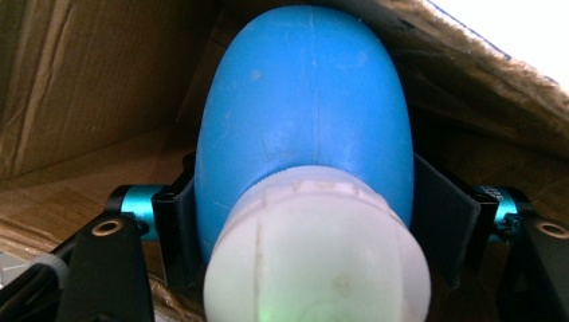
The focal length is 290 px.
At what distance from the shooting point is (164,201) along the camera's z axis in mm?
71

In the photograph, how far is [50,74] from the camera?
0.090 metres

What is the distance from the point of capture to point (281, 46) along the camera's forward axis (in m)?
0.071

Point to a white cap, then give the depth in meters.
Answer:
(316,258), 0.048 meters

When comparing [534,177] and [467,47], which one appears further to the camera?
[534,177]

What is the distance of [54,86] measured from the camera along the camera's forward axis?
0.308 ft

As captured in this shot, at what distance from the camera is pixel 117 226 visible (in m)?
0.065

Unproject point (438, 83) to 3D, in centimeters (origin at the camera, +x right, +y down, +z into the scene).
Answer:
(4.9, -2.5, 9.3)

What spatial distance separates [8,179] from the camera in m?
0.093

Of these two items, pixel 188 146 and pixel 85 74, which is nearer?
pixel 85 74

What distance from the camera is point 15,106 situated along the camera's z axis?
0.275 feet

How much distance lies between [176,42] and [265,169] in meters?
0.139

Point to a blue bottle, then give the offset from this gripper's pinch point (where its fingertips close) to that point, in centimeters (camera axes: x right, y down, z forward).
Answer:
[302, 121], offset (-0.6, -1.6, -4.8)

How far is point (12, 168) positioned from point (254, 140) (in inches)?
3.34

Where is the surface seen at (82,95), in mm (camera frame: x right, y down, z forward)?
(-76, -25, 109)

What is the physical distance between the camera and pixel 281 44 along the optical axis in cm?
7.2

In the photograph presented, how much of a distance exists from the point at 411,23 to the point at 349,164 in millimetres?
34

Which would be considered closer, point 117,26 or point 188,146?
point 117,26
